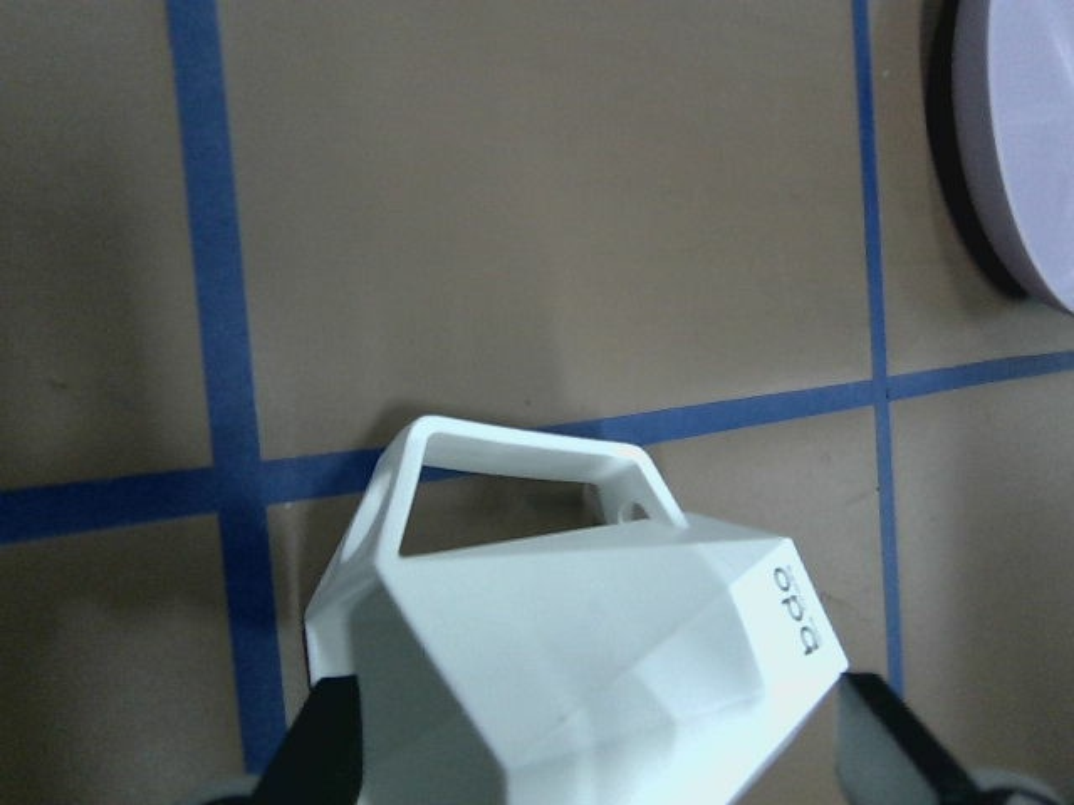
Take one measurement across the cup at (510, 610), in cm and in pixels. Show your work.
True span ≈ 11.7 cm
Edges: (307, 610), (824, 610)
Span in the image = 824 − 307 = 517 px
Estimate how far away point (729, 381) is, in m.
0.252
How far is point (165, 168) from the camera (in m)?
0.159
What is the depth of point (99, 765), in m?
0.153
